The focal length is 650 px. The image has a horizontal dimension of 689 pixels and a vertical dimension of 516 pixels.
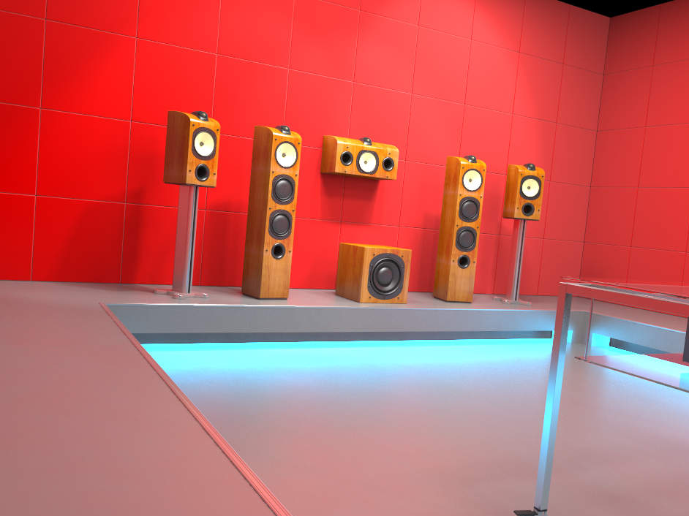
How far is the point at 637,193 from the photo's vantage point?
17.8ft

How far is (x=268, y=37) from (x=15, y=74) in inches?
61.3

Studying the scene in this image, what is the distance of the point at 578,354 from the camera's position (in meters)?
4.39

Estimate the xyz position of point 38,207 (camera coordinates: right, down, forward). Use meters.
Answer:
(-1.78, -0.29, 3.77)

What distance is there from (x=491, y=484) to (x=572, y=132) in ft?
14.3

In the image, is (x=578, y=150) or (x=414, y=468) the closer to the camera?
(x=414, y=468)

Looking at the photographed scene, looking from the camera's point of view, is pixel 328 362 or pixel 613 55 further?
pixel 613 55

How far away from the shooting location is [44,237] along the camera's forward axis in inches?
150

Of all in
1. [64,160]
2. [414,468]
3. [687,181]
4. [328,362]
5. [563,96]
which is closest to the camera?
[414,468]

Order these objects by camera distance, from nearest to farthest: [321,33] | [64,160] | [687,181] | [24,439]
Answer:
[24,439] → [64,160] → [321,33] → [687,181]

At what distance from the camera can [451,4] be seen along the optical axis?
4962 millimetres

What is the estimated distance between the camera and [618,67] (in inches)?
222

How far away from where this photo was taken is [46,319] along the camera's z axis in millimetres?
2730

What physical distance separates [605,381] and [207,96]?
296 cm

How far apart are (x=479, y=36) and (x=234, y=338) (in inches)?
122

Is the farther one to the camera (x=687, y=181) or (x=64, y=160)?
(x=687, y=181)

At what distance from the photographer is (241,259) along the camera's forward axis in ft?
14.4

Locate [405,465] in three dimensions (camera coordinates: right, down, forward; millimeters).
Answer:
(200, 681, 2116)

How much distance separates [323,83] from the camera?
453 cm

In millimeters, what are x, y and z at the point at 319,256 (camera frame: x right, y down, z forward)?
(-176, -13, 4653)

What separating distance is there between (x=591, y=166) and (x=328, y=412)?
13.8 ft

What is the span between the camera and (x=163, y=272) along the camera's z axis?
163 inches

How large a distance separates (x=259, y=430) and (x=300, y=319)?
1.45 metres
